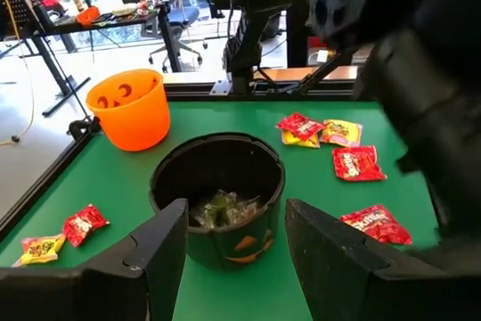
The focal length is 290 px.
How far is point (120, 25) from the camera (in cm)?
192.7
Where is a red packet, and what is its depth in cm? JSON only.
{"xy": [355, 165], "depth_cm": 49.9}
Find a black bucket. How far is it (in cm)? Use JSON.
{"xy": [227, 161], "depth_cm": 45.8}
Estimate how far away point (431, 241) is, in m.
0.39
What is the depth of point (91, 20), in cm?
201.3
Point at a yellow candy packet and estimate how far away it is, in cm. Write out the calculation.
Position in the image: (342, 132)
Endpoints: (324, 129), (360, 136)
Span in pixels = √((360 - 324)² + (136 - 129)²) = 37 px
Real span ≈ 6.8 cm
Distance = focal length × real span / span in pixels = 290 × 6.8 / 37 = 53.3 cm
